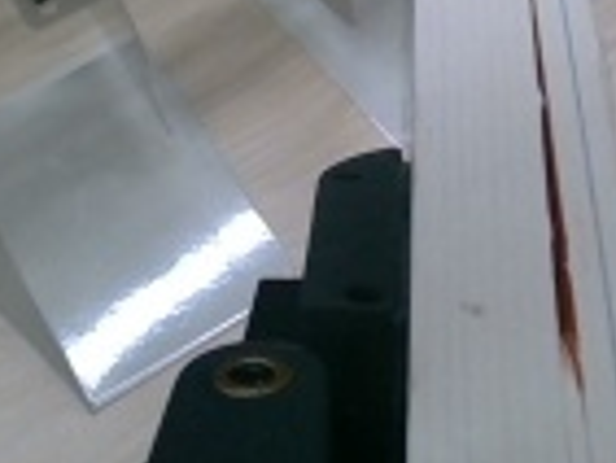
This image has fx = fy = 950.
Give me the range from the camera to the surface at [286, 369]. 7.7 centimetres
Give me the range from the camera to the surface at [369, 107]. 37.1 centimetres
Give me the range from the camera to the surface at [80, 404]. 33.5 centimetres
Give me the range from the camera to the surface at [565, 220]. 7.9 centimetres
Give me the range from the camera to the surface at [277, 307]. 8.9 centimetres
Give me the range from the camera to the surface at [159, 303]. 34.6 centimetres
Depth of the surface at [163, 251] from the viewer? 35.5 centimetres
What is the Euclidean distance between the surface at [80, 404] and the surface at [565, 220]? 28.1 centimetres
